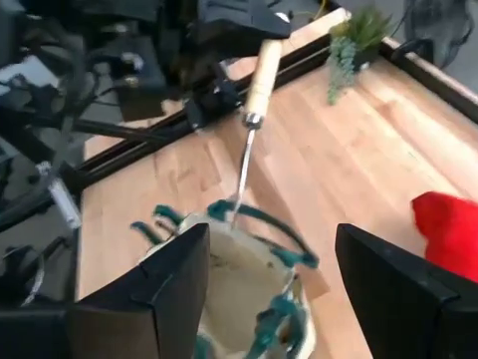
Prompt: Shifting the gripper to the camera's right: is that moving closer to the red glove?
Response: Yes

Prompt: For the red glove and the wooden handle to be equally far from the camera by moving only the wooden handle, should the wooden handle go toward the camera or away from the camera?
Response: Away from the camera

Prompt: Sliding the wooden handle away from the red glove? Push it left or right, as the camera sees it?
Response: Left

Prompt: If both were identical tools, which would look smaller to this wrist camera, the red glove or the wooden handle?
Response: The red glove

